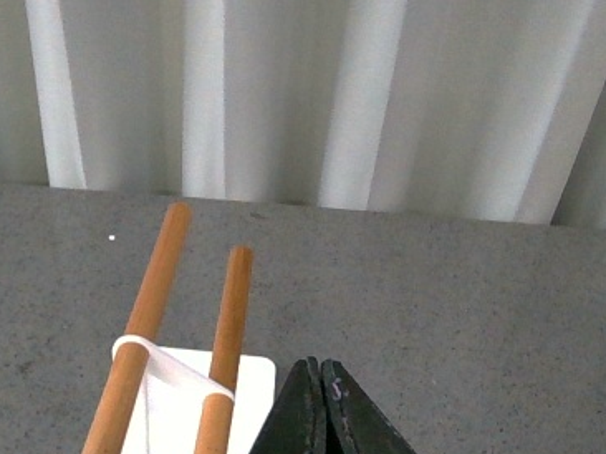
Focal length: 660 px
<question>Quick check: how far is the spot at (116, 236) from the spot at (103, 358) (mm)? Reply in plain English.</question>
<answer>It comes to 161 millimeters.</answer>
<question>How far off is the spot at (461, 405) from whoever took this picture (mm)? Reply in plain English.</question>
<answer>Roughly 473 millimeters from the viewpoint.</answer>
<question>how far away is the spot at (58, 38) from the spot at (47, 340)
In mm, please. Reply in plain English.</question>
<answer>Somewhere around 255 millimeters.</answer>
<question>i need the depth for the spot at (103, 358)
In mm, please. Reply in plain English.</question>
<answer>I'd say 468 millimeters.</answer>
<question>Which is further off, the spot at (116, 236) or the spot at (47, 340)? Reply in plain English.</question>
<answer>The spot at (116, 236) lies farther out.</answer>
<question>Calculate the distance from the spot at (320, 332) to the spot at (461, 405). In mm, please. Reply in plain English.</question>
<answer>I get 117 millimeters.</answer>
